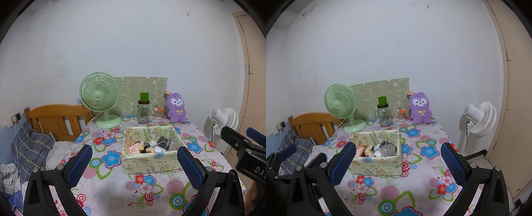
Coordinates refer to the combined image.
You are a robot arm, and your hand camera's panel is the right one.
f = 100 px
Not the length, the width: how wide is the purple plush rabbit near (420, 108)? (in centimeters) about 13.4 centimeters
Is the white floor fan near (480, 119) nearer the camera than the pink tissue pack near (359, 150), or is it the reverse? the pink tissue pack
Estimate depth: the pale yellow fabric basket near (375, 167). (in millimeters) about 280 millimeters
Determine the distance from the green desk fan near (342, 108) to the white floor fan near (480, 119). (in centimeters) about 91.8 centimeters
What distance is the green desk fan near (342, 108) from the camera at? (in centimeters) about 51.6 centimeters
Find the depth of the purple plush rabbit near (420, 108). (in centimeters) about 62.7 centimeters
